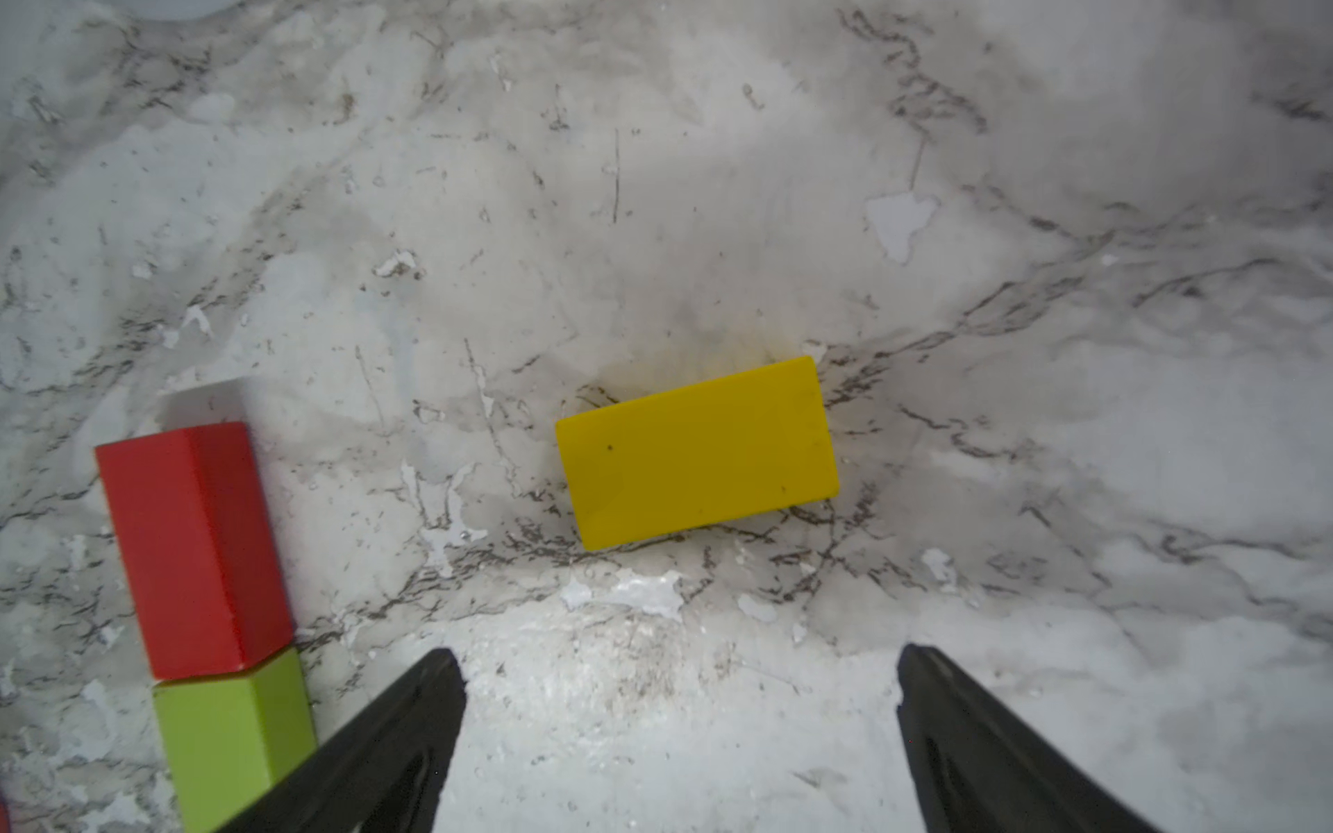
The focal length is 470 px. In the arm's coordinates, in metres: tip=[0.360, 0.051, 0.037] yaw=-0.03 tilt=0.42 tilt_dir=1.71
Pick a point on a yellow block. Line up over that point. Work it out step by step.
Yellow block: at (696, 450)
Spot straight below the gripper: (681, 610)
Offset right in the image ~ 0.004 m
Offset up in the image ~ 0.042 m
Image right, in the arm's axes = (cos(yaw), sin(yaw)) = (cos(-0.03), sin(-0.03)) = (1.000, -0.030)
Image up, in the arm's axes = (-sin(yaw), cos(yaw)) = (0.030, 1.000)
Move = offset right * image right + offset up * image up = 0.004 * (1.000, -0.030) + 0.042 * (0.030, 1.000) = (0.005, 0.042) m
Goal = tip + move = (0.360, 0.051) + (0.005, 0.042) = (0.365, 0.093) m
Distance to move = sqrt(0.005**2 + 0.042**2) = 0.042 m
Lined up already (within 0.02 m)? 0.042 >= 0.02, so no
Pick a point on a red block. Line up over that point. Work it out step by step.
Red block: at (194, 540)
Spot straight below the gripper: (681, 610)
Offset right in the image ~ -0.125 m
Offset up in the image ~ 0.018 m
Image right, in the arm's axes = (cos(yaw), sin(yaw)) = (cos(-0.03), sin(-0.03)) = (1.000, -0.030)
Image up, in the arm's axes = (-sin(yaw), cos(yaw)) = (0.030, 1.000)
Move = offset right * image right + offset up * image up = -0.125 * (1.000, -0.030) + 0.018 * (0.030, 1.000) = (-0.124, 0.022) m
Goal = tip + move = (0.360, 0.051) + (-0.124, 0.022) = (0.236, 0.073) m
Distance to move = sqrt((-0.124)**2 + 0.022**2) = 0.126 m
Lined up already (within 0.02 m)? 0.126 >= 0.02, so no
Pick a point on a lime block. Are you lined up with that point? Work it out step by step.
Lime block: at (230, 735)
Spot straight below the gripper: (681, 610)
Offset right in the image ~ -0.120 m
Offset up in the image ~ -0.032 m
Image right, in the arm's axes = (cos(yaw), sin(yaw)) = (cos(-0.03), sin(-0.03)) = (1.000, -0.030)
Image up, in the arm's axes = (-sin(yaw), cos(yaw)) = (0.030, 1.000)
Move = offset right * image right + offset up * image up = -0.120 * (1.000, -0.030) + (-0.032) * (0.030, 1.000) = (-0.121, -0.028) m
Goal = tip + move = (0.360, 0.051) + (-0.121, -0.028) = (0.239, 0.023) m
Distance to move = sqrt((-0.121)**2 + (-0.028)**2) = 0.124 m
Lined up (within 0.02 m)? 0.124 >= 0.02, so no
